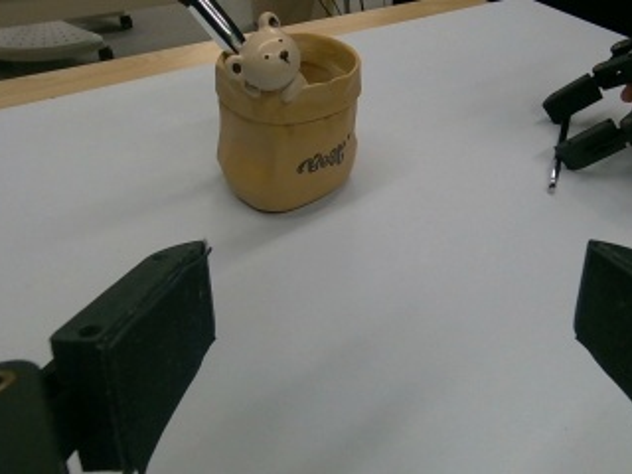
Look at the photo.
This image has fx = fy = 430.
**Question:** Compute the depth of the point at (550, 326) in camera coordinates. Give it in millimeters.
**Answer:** 205mm.

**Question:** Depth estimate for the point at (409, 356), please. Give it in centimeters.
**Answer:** 19.4cm.

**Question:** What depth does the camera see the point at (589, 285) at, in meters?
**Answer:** 0.085m.

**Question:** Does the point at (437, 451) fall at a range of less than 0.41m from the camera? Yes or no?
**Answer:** Yes.

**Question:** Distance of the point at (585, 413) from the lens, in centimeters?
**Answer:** 17.4cm.

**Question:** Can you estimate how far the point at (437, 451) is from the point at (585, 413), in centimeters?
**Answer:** 6.9cm.

